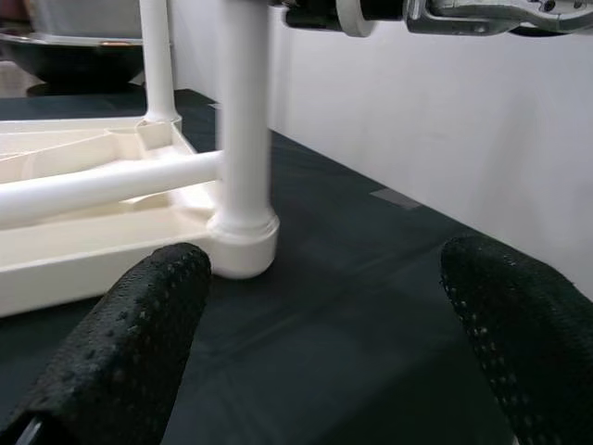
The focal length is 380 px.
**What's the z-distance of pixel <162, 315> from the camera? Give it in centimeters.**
7.0 centimeters.

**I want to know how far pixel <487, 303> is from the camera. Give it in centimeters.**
8.0 centimeters.

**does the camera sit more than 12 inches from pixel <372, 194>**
Yes.

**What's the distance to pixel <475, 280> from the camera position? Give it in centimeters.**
8.4 centimeters.

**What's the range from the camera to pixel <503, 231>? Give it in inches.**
15.7 inches.

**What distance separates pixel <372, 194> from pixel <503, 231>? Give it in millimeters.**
157 millimeters.

